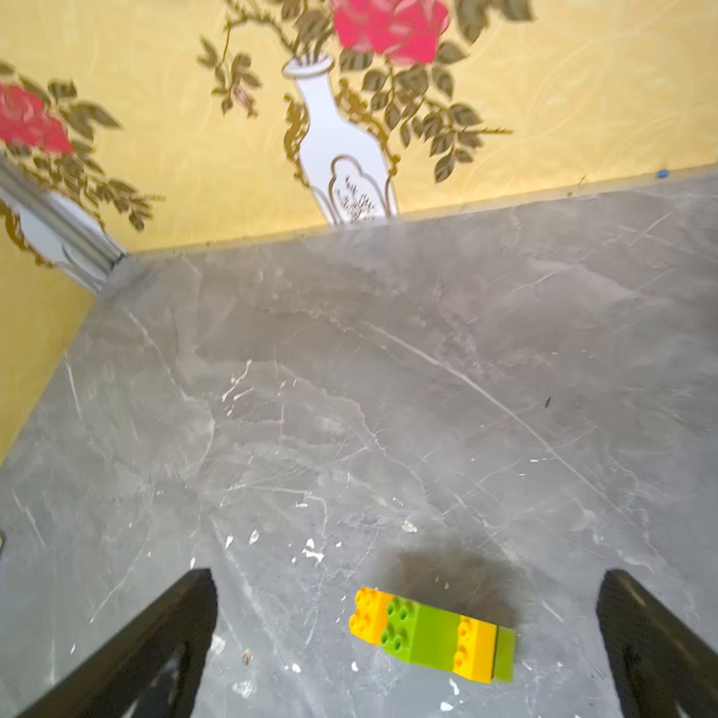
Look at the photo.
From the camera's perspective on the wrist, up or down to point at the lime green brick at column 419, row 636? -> down
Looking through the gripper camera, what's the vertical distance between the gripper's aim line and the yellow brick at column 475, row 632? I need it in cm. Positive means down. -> 18.3
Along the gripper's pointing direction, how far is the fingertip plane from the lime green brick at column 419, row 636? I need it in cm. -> 9.6
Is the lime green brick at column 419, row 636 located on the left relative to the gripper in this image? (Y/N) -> N
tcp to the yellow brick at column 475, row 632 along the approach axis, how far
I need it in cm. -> 10.2
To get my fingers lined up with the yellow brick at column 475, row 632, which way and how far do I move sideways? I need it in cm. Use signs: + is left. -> -4.8
